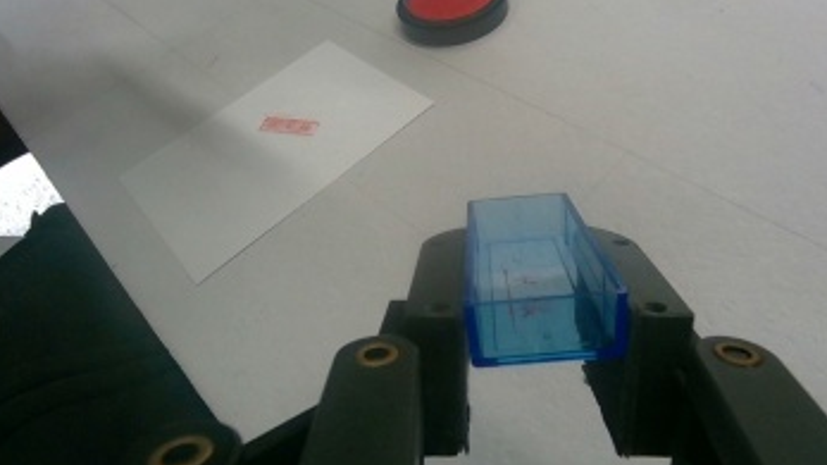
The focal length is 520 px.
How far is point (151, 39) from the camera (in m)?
0.365
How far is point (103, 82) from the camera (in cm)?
34.2
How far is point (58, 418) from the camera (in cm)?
20.7
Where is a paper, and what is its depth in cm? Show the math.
Pixel: (239, 172)
Edge pixels: (160, 230), (378, 71)
Apparent span = √((378 − 160)² + (230 − 71)²) = 270 px
Actual span ≈ 14.4 cm
Distance = focal length × actual span ÷ apparent span = 520 × 14.4 ÷ 270 = 27.7 cm
